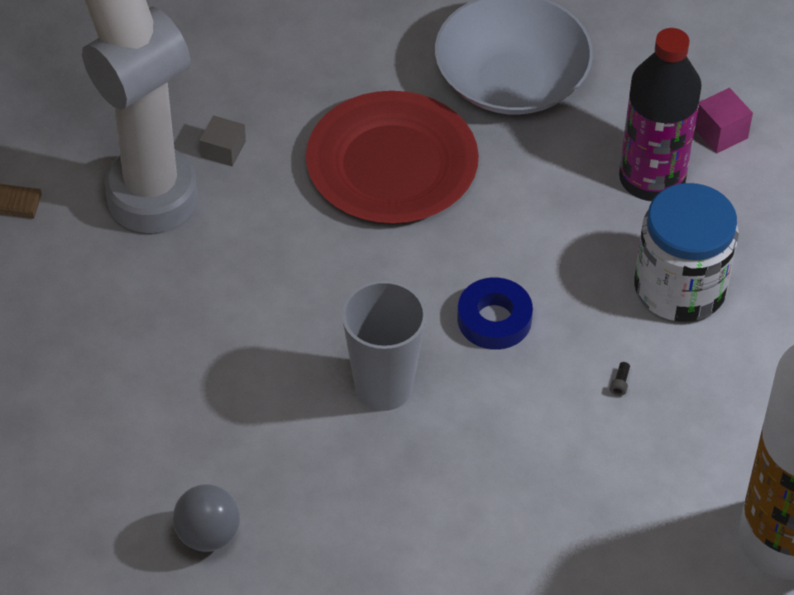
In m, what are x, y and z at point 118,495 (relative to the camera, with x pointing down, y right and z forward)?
(0.171, -0.240, 2.062)

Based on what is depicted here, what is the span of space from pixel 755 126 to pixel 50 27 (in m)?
0.705

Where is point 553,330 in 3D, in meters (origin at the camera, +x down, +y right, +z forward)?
(0.030, 0.142, 2.171)

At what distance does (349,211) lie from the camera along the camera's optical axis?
2234 mm

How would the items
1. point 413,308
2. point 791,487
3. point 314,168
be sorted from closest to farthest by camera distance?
1. point 791,487
2. point 413,308
3. point 314,168

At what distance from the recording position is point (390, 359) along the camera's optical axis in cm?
204.0

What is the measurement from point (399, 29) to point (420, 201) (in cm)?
23.1

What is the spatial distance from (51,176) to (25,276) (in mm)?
120

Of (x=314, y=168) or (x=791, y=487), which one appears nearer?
(x=791, y=487)

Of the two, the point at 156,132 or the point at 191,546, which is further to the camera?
the point at 156,132

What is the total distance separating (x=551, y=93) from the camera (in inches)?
91.88

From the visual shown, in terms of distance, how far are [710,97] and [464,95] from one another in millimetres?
236

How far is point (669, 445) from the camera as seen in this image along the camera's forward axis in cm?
209.8

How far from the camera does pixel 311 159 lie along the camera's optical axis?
7.453 ft

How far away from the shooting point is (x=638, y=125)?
2.191 m

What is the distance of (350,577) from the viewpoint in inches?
79.38

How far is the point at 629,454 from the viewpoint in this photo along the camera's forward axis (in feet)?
6.865
